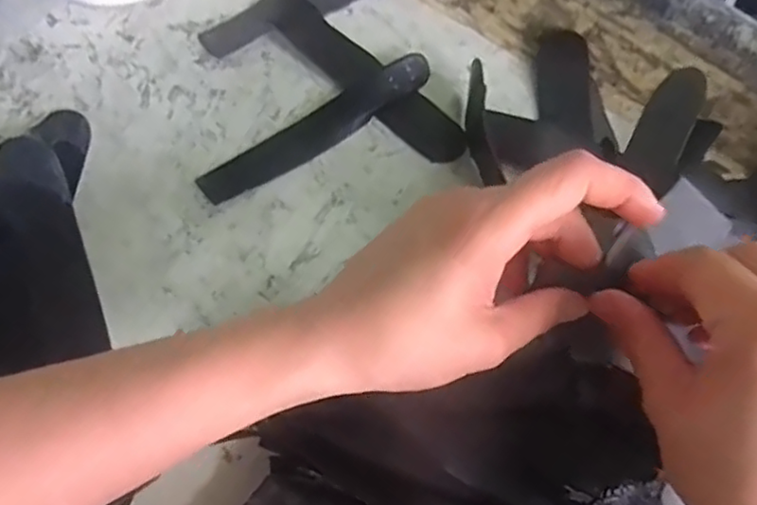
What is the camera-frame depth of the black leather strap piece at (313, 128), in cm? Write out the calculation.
Edge pixels: (207, 198), (427, 63)
Real span parallel to the image plane ≈ 17.5 cm
Span in pixels = √((427 - 207)² + (198 - 63)²) = 258 px
Focal length ≈ 660 px
Distance = focal length × real span / span in pixels = 660 × 17.5 / 258 = 44.8 cm
